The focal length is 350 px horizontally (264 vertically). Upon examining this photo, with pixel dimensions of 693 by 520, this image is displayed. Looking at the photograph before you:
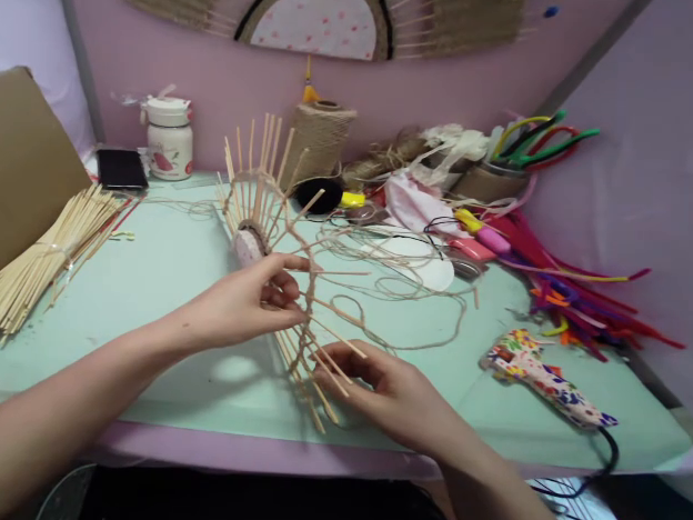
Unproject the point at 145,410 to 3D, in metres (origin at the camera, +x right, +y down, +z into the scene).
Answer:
(-0.179, 0.185, 0.279)

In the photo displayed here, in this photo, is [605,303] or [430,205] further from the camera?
[430,205]

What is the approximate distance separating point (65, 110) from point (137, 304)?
1.401 ft

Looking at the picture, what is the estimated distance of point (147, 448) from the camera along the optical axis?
0.264 metres

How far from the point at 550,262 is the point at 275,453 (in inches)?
20.35

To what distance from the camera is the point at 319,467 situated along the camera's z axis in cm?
31.4

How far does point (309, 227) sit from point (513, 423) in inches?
15.81

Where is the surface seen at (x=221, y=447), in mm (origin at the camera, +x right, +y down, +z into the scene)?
(-107, 221, 287)

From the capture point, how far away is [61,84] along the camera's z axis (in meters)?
0.422

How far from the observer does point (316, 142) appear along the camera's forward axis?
572 millimetres

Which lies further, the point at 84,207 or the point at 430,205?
the point at 430,205

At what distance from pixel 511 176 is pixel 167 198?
57.8cm

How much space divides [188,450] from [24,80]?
56.9 cm

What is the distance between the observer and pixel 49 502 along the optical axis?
63.1 cm

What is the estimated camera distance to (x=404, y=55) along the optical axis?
574 millimetres

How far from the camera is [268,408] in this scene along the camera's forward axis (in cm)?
32.2

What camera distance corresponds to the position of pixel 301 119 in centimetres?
55.6

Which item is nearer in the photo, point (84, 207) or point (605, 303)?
point (84, 207)

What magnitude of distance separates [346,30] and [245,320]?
1.842 ft

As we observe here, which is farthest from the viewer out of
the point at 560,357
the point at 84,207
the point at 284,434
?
the point at 560,357

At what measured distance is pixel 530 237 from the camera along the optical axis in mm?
667

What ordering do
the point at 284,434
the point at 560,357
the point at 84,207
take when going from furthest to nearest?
1. the point at 560,357
2. the point at 84,207
3. the point at 284,434

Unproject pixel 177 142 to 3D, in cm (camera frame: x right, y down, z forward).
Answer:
(-28.6, -27.3, 55.6)
